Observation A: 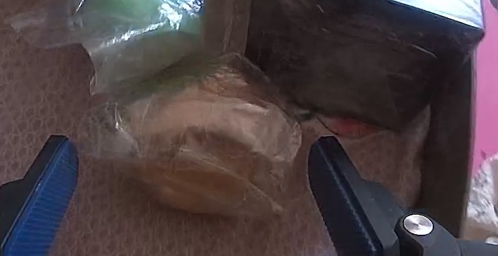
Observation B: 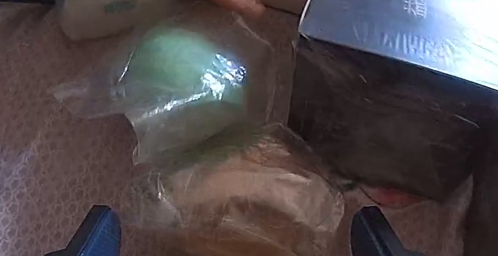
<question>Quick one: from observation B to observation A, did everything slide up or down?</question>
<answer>up</answer>
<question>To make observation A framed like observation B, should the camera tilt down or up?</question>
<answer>up</answer>
